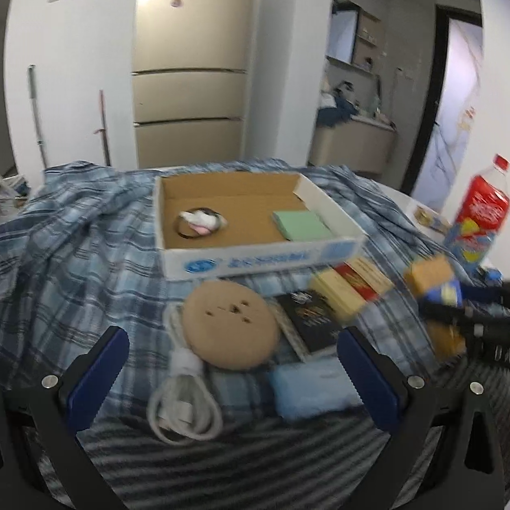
If crop_x is updated from the tan round disc near x=230, y=325's center x to the light blue tissue pack near x=309, y=389's center x, does the crop move toward the right or left? -> Right.
Camera's view: is rightward or leftward the way to push the tan round disc near x=230, y=325 so it ends up touching the light blue tissue pack near x=309, y=389? -> Rightward.
